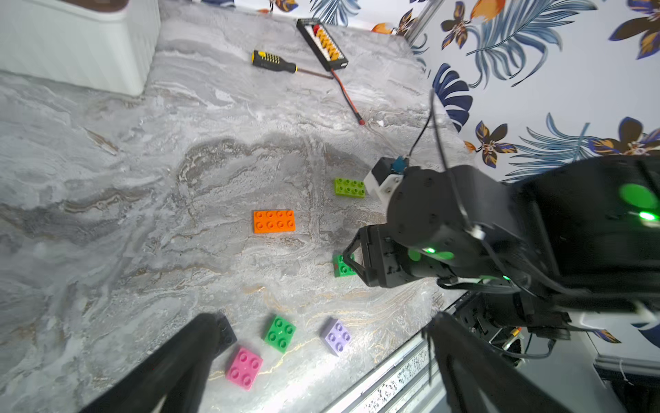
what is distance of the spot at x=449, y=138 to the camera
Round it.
About 0.67m from the camera.
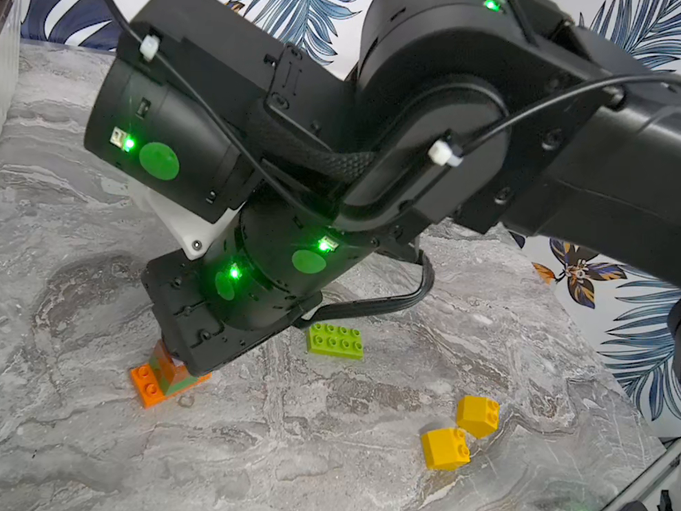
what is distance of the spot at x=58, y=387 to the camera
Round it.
About 0.33m from the camera.
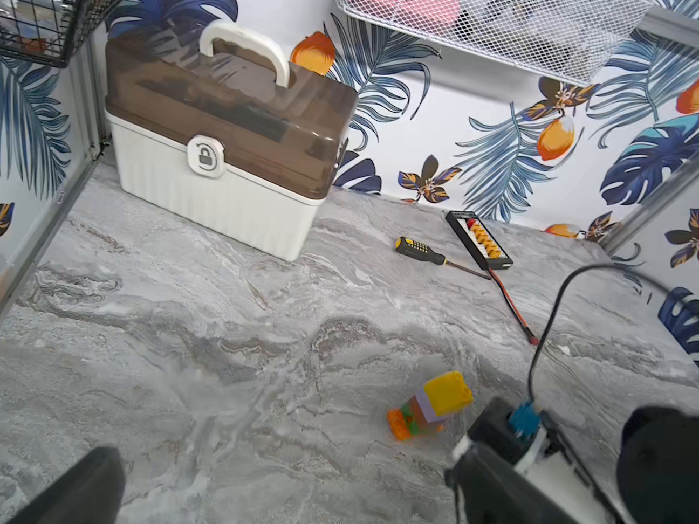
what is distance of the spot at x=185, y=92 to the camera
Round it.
About 0.43m from the camera.
